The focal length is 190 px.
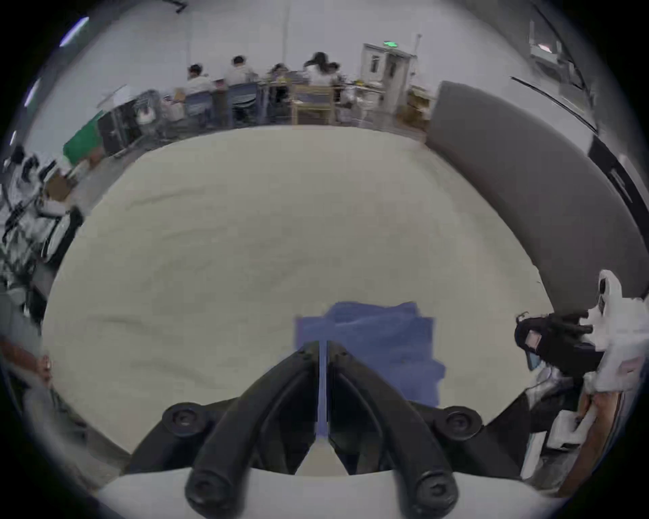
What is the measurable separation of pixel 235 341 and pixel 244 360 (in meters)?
0.04

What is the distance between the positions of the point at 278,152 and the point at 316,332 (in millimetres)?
750

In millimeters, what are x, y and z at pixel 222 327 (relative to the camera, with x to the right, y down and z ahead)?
(-176, 116, 288)

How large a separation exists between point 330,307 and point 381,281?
11.7 centimetres

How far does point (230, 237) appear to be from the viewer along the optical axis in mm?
413

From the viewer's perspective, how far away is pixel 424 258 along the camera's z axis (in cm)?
41.2

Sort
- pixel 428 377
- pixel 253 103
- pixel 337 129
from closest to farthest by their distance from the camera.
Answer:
pixel 428 377 < pixel 337 129 < pixel 253 103

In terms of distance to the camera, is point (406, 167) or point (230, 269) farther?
point (406, 167)

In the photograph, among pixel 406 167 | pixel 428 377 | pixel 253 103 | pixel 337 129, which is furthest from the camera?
pixel 253 103

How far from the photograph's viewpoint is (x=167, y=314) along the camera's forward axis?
0.938ft

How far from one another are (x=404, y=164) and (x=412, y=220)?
0.41 m

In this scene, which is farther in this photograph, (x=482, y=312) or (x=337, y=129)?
(x=337, y=129)

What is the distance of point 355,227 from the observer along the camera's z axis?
458 millimetres

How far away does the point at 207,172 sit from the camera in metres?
0.62

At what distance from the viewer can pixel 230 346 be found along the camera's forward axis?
271mm

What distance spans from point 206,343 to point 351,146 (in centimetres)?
94.3

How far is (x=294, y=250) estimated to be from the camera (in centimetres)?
40.0

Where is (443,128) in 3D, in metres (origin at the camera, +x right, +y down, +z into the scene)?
(0.739, -0.819, 0.855)

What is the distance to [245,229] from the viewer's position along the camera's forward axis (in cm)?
43.2

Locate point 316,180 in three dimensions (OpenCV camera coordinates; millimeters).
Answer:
(-26, -259, 585)

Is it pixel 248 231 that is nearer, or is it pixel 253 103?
pixel 248 231

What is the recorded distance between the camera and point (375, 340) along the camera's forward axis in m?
0.29

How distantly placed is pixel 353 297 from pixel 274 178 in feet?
1.53
